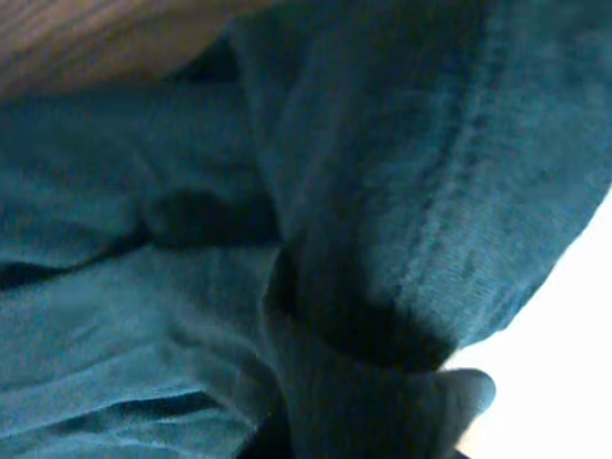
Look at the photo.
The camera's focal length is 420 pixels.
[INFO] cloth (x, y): (x=185, y=217)
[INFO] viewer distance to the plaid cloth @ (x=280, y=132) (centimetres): not visible
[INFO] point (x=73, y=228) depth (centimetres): 15
